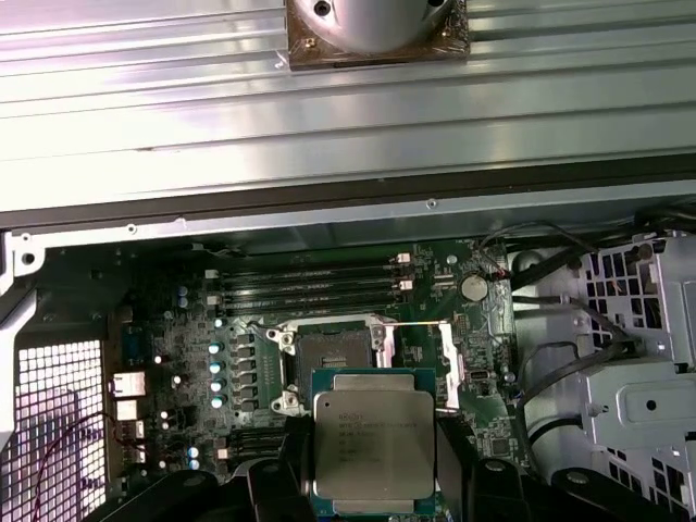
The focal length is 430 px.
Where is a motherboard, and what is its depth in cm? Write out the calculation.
Position in the image: (225, 342)
Edge pixels: (119, 369), (514, 344)
Apparent size = √((514 - 119)² + (369 - 344)²) = 396 px
Actual size ≈ 30.2 cm
Depth = focal length · actual size / apparent size = 430 · 30.2 / 396 = 32.8 cm
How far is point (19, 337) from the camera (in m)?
0.231
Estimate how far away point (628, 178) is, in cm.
19.3
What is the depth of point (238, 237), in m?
0.296
